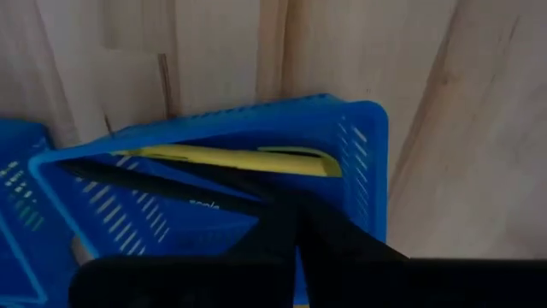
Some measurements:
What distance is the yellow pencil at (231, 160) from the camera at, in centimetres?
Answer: The camera is 15.1 cm from the yellow pencil at (231, 160).
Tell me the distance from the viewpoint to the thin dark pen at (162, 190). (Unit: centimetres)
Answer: I'd say 15.7 cm.
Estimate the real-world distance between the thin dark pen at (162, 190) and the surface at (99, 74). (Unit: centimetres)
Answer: 7.4 cm
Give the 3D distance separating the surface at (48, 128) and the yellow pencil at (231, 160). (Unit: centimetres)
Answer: About 12.3 cm.
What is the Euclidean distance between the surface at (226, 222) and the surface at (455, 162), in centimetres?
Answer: Roughly 16.0 cm in a straight line.
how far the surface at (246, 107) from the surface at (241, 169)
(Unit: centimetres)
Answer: roughly 3.8 cm
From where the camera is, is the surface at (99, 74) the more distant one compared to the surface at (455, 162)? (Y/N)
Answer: N
